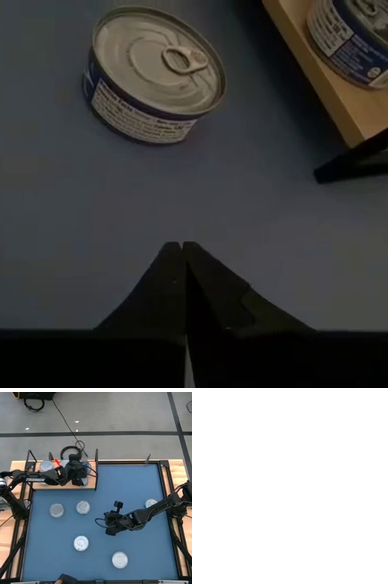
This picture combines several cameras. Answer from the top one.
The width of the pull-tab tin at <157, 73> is 3.0 in.
